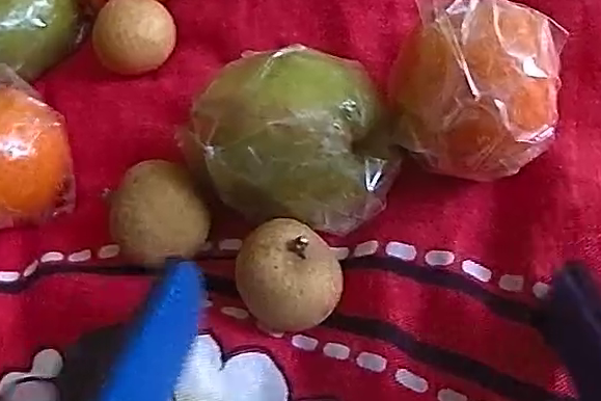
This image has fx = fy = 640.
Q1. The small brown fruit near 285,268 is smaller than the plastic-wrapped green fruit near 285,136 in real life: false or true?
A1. True.

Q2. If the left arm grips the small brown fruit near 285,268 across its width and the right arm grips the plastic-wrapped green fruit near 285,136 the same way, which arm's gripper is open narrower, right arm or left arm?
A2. Left arm.

